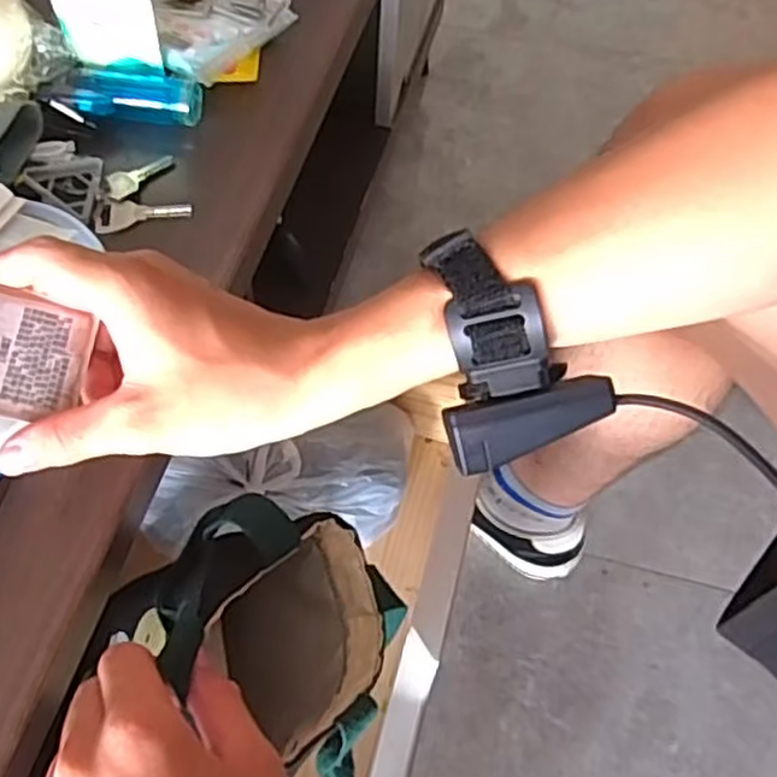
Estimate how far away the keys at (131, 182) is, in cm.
51.5
